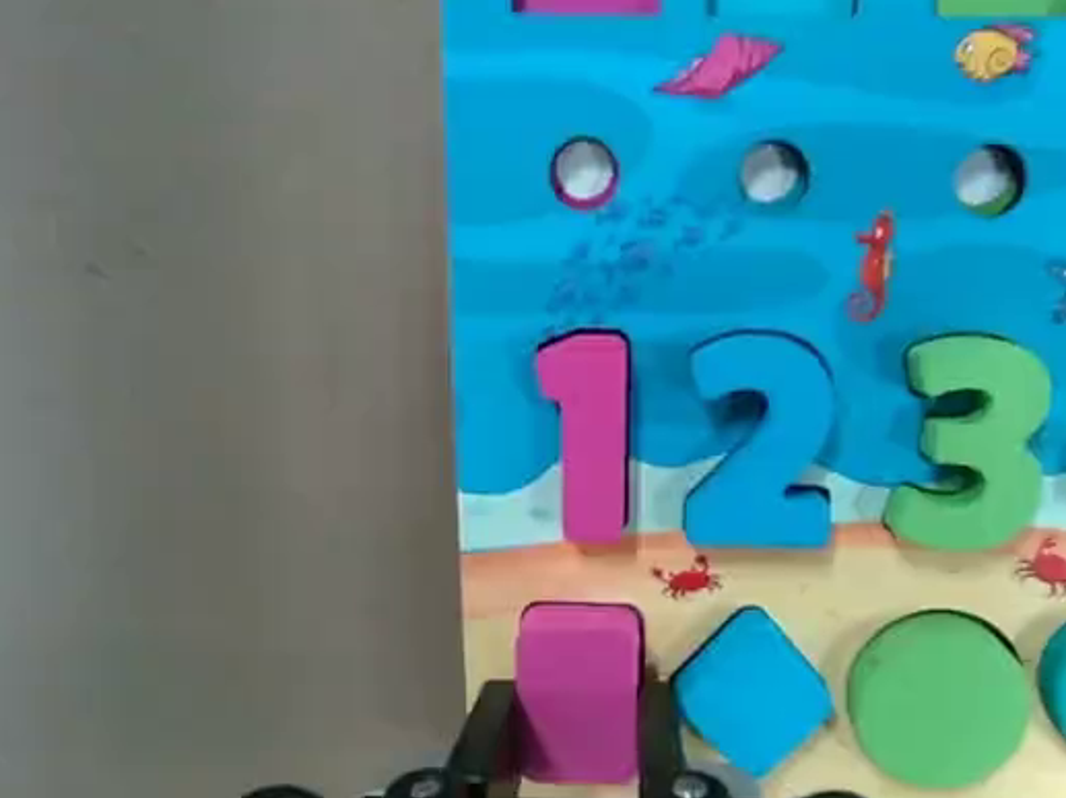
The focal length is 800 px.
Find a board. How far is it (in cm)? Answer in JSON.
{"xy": [864, 269], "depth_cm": 14.1}
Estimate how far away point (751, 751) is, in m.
0.157
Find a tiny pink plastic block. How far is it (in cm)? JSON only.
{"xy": [576, 650], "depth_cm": 14.8}
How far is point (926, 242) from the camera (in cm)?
14.0
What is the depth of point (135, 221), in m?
0.149
